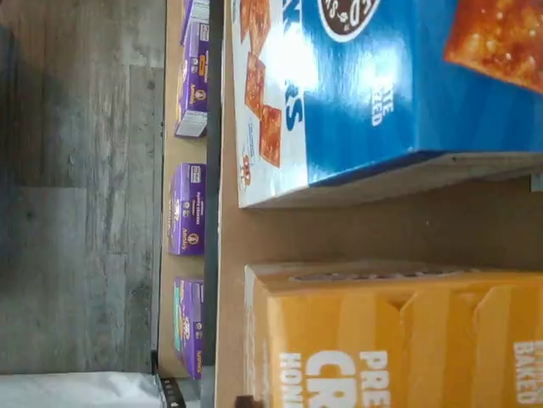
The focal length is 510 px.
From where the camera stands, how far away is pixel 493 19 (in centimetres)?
12.3

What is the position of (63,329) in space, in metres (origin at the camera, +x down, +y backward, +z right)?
(0.215, -0.956, -0.400)

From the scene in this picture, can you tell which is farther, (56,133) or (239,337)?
(56,133)

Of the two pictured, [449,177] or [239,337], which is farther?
[239,337]

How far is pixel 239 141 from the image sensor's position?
0.31 meters

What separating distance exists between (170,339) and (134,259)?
17.4 centimetres

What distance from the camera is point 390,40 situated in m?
0.14

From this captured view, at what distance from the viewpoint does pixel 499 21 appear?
123 millimetres

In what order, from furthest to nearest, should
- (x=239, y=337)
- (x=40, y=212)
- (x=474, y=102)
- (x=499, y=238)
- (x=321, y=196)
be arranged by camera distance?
1. (x=40, y=212)
2. (x=499, y=238)
3. (x=239, y=337)
4. (x=321, y=196)
5. (x=474, y=102)

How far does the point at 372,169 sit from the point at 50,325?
94.3 centimetres

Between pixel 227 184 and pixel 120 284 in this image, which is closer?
pixel 227 184

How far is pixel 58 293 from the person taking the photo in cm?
95.9

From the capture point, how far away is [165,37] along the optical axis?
104.7cm

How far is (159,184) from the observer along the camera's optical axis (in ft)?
3.36

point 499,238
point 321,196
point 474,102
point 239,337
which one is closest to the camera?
point 474,102

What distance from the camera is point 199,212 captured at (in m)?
0.77

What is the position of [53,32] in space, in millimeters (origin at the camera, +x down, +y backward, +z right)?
(-347, -992, -435)

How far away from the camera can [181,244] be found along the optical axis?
0.76m

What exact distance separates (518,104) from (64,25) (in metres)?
1.05

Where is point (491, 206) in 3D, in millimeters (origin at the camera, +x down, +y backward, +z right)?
(-5, -375, 155)

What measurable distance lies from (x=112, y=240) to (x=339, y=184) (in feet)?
2.86

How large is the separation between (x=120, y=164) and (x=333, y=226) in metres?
0.76

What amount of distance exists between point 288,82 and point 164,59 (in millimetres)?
899
